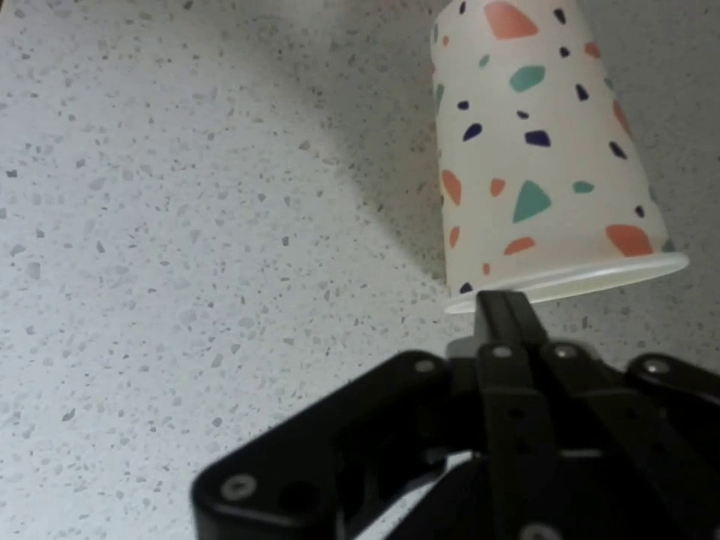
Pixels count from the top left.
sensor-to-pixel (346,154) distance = 23.5 cm
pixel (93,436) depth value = 20.9 cm
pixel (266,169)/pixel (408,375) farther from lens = Pixel (266,169)
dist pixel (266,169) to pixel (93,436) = 11.9 cm
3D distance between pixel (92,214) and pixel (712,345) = 29.2 cm
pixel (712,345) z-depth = 27.0 cm
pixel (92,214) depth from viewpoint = 21.3 cm
